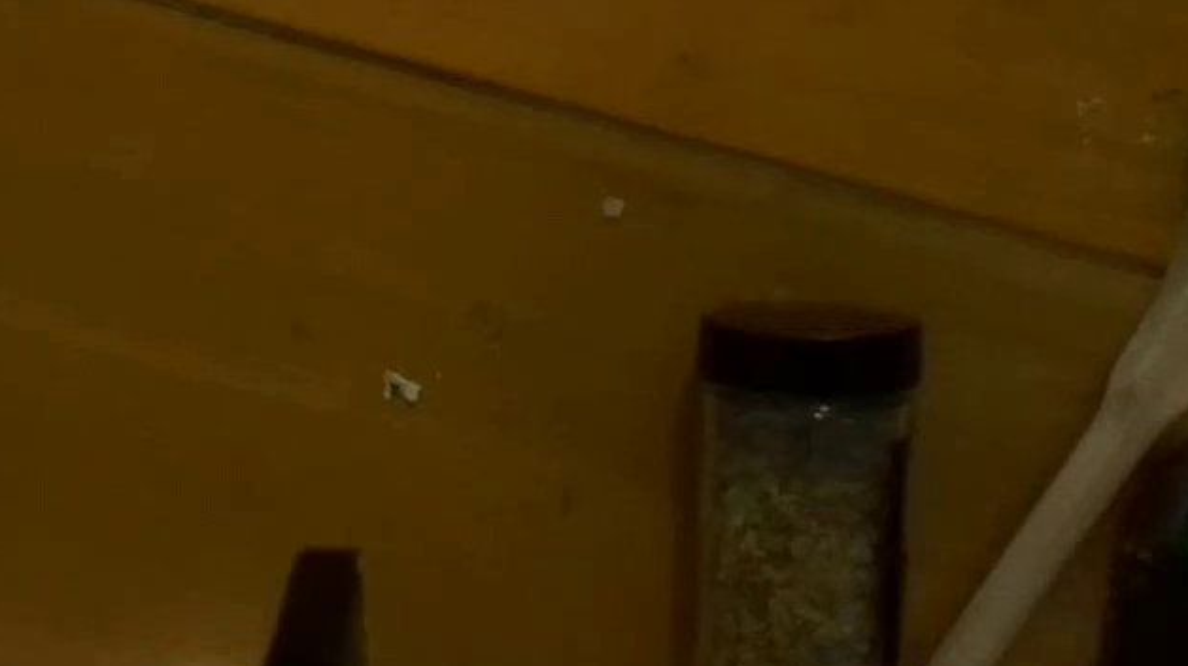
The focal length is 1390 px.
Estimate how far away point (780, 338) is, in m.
0.267
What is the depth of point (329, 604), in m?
0.140
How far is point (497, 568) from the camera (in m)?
0.317
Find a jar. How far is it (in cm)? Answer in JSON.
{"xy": [803, 365], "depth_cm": 26.7}
